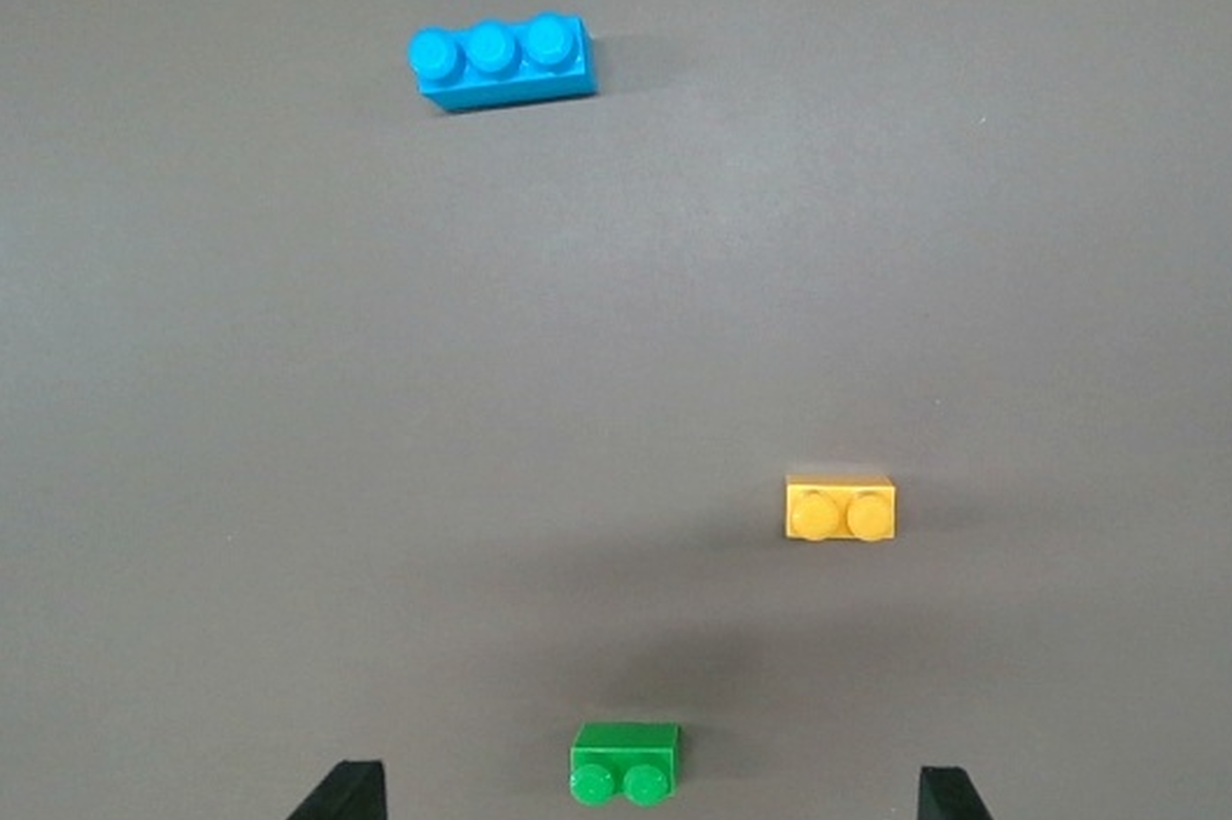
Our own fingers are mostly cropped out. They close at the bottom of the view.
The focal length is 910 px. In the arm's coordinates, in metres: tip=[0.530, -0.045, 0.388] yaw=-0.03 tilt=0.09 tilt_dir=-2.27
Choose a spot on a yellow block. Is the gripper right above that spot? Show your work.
Yellow block: pixel (844, 511)
Where the gripper would land: (731, 447)
Gap right in the picture: about 0.066 m
Gap up in the picture: about -0.031 m
Picture right, in the arm's axes = (cos(yaw), sin(yaw)) = (cos(-0.03), sin(-0.03)) = (1.000, -0.030)
Picture up, in the arm's axes = (-sin(yaw), cos(yaw)) = (0.030, 1.000)
Move = gap right * picture right + gap up * picture up = 0.066 * (1.000, -0.030) + (-0.031) * (0.030, 1.000) = (0.065, -0.033) m
Target = tip + move = (0.530, -0.045) + (0.065, -0.033) = (0.595, -0.078) m
Distance to move = sqrt(0.065^2 + (-0.033)^2) = 0.073 m
Lined up (within 0.02 m)? 0.073 >= 0.02, so no
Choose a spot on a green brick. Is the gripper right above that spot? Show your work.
Green brick: pixel (625, 765)
Where the gripper would land: (731, 447)
Gap right in the picture: about -0.064 m
Gap up in the picture: about -0.186 m
Picture right, in the arm's axes = (cos(yaw), sin(yaw)) = (cos(-0.03), sin(-0.03)) = (1.000, -0.030)
Picture up, in the arm's axes = (-sin(yaw), cos(yaw)) = (0.030, 1.000)
Move = gap right * picture right + gap up * picture up = -0.064 * (1.000, -0.030) + (-0.186) * (0.030, 1.000) = (-0.070, -0.184) m
Target = tip + move = (0.530, -0.045) + (-0.070, -0.184) = (0.460, -0.229) m
Distance to move = sqrt((-0.070)^2 + (-0.184)^2) = 0.197 m
Lined up (within 0.02 m)? 0.197 >= 0.02, so no
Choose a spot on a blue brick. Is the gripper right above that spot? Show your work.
Blue brick: pixel (501, 61)
Where the gripper would land: (731, 447)
Gap right in the picture: about -0.119 m
Gap up in the picture: about 0.218 m
Picture right, in the arm's axes = (cos(yaw), sin(yaw)) = (cos(-0.03), sin(-0.03)) = (1.000, -0.030)
Picture up, in the arm's axes = (-sin(yaw), cos(yaw)) = (0.030, 1.000)
Move = gap right * picture right + gap up * picture up = -0.119 * (1.000, -0.030) + 0.218 * (0.030, 1.000) = (-0.112, 0.222) m
Target = tip + move = (0.530, -0.045) + (-0.112, 0.222) = (0.418, 0.177) m
Distance to move = sqrt((-0.112)^2 + 0.222^2) = 0.249 m
Lined up (within 0.02 m)? 0.249 >= 0.02, so no
